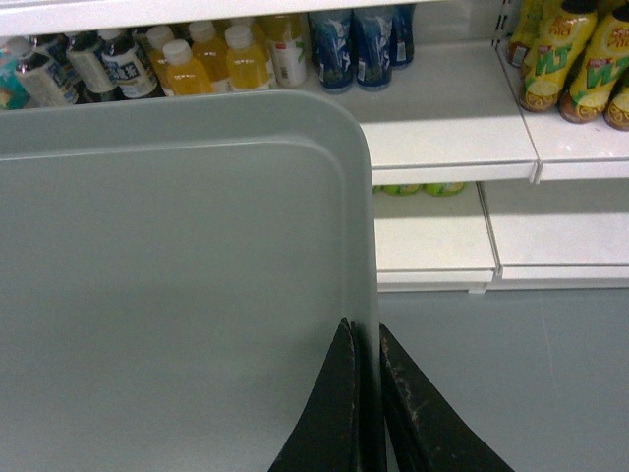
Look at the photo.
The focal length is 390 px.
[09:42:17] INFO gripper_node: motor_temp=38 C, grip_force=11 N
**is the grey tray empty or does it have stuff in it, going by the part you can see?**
it looks empty

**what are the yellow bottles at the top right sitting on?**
they're sitting on a white shelf.

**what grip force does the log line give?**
11 N

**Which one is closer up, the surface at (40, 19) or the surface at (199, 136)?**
The surface at (199, 136), it seems.

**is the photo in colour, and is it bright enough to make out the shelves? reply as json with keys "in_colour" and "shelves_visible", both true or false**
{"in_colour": true, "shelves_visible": true}

